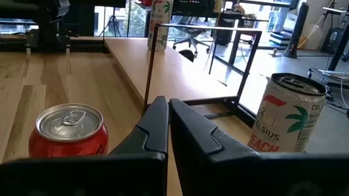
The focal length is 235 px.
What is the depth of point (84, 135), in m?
0.182
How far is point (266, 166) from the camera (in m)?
0.035
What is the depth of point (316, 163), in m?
0.036
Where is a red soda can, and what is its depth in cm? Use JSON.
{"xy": [69, 131], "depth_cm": 18.3}
